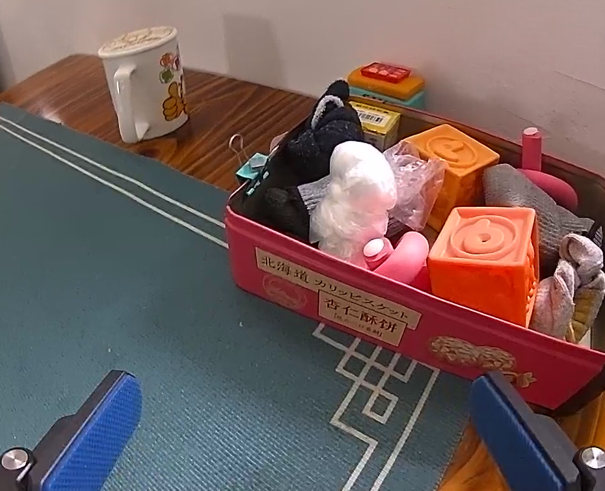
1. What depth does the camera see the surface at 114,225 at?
29.1 cm
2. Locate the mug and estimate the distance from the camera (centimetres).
147,92, 34.4 cm
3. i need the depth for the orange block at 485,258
17.9 cm
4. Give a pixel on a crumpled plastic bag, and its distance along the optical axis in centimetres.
414,183, 21.5 cm
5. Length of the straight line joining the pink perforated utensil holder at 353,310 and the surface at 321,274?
Not in this picture
